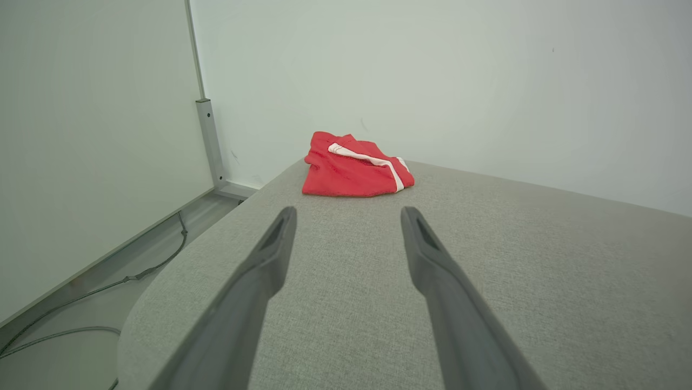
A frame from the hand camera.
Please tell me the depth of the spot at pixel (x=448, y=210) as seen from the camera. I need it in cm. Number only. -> 36.2
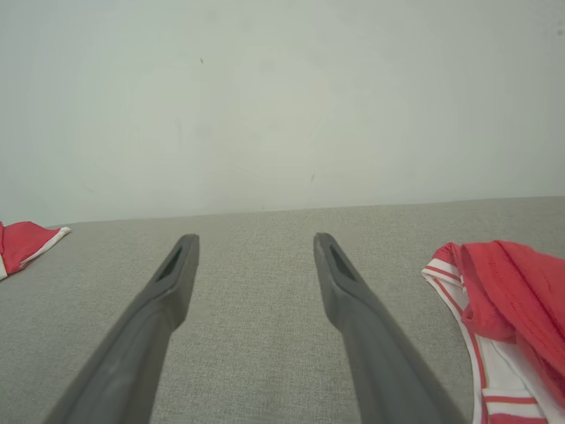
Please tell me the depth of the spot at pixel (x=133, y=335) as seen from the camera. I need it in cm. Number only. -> 6.5
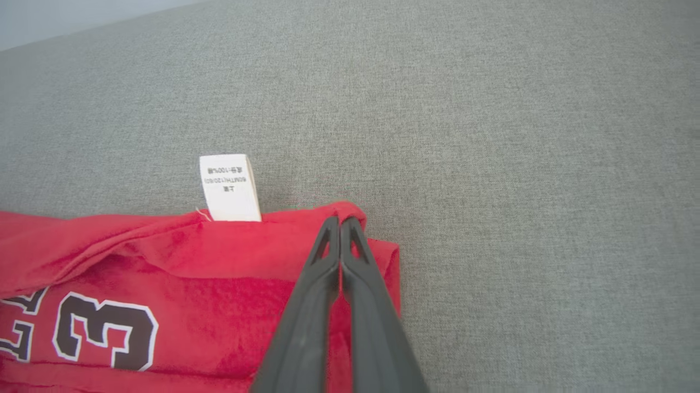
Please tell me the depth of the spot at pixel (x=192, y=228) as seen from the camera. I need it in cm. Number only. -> 14.8
